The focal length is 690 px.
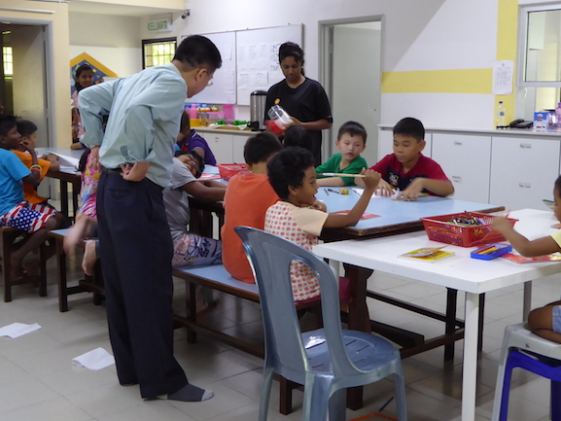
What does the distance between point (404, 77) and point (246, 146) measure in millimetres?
3659

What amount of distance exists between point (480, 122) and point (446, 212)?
10.2ft

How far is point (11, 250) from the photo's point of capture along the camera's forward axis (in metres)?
4.26

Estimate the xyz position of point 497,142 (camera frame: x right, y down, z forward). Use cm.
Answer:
(163, -51, 512)

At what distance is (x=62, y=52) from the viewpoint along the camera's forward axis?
26.3 ft

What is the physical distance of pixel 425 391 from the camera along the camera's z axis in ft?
9.48

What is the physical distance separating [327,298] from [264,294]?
0.26 metres

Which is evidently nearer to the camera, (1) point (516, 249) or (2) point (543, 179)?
(1) point (516, 249)

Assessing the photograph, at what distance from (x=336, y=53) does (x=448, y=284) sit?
5.63 meters

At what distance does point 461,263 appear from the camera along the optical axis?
211 cm

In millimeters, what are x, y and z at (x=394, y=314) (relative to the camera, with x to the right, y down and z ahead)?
(645, 590, 3902)

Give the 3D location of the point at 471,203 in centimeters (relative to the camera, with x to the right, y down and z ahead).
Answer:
(89, -3, 319)

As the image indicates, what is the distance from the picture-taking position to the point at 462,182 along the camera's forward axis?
212 inches

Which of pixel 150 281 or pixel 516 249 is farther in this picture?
pixel 150 281

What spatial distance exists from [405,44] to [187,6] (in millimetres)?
3585

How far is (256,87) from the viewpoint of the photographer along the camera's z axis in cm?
798

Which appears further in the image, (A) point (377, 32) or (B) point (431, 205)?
(A) point (377, 32)

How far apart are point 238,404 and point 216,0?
21.4 ft

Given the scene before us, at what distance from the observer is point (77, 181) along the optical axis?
15.4 ft

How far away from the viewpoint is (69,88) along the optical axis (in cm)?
803

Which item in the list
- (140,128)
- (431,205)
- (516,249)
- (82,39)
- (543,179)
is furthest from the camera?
(82,39)

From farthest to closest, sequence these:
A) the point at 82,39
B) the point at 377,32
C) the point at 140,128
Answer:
1. the point at 82,39
2. the point at 377,32
3. the point at 140,128

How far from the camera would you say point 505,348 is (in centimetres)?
219
